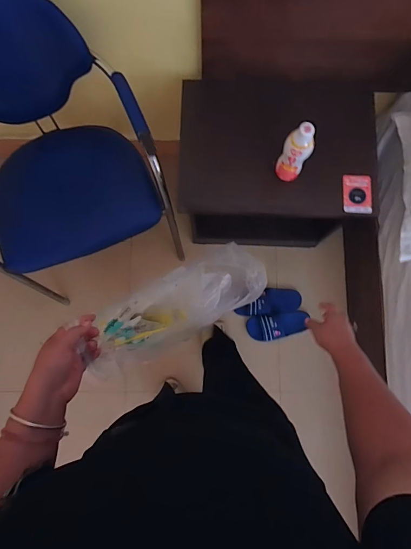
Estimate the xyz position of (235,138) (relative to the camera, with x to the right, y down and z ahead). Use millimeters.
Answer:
(78, -354, 891)

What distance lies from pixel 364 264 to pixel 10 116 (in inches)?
47.89

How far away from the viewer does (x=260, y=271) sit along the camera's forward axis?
0.720 meters

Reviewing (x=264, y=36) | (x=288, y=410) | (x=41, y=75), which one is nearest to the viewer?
(x=264, y=36)

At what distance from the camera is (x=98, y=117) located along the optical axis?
3.613ft

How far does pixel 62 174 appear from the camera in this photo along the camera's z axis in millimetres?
1001

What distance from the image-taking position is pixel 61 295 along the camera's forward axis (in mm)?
1261

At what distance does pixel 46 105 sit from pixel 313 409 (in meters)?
1.305

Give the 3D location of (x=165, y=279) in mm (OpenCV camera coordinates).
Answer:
(-107, 12, 905)

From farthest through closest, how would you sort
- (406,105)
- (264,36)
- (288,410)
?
(288,410) > (406,105) > (264,36)

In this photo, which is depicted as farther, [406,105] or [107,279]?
[107,279]

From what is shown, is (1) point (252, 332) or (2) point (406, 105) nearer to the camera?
(2) point (406, 105)

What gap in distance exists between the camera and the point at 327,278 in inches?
52.94

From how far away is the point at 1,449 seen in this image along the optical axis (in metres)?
0.394

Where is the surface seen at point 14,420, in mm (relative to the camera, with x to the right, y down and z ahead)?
(-226, 173, 404)

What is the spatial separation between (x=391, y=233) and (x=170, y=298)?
28.19 inches

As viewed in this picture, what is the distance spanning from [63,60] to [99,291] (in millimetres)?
771

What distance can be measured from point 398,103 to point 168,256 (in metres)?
0.934

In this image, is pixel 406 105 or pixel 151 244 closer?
pixel 406 105

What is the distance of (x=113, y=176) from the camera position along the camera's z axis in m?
1.014

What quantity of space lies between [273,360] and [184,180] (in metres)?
0.771

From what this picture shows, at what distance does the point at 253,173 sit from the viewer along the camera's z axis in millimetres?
920

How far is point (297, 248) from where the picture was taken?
4.358 feet
